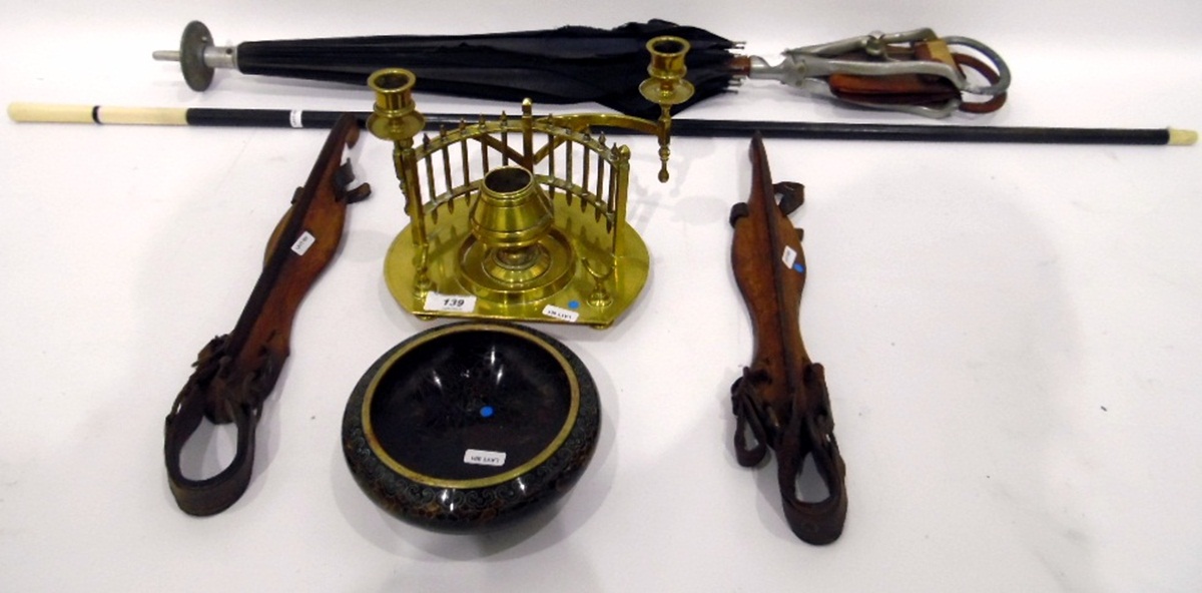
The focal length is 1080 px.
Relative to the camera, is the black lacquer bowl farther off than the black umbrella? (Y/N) N
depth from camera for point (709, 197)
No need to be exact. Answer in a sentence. The camera is separated from point (709, 197) by 1096 millimeters.
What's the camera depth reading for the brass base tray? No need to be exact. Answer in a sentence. Looking through the camera, the brass base tray is about 944 millimeters away.
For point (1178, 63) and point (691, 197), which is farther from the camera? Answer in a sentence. Looking at point (1178, 63) and point (691, 197), the one further back is point (1178, 63).
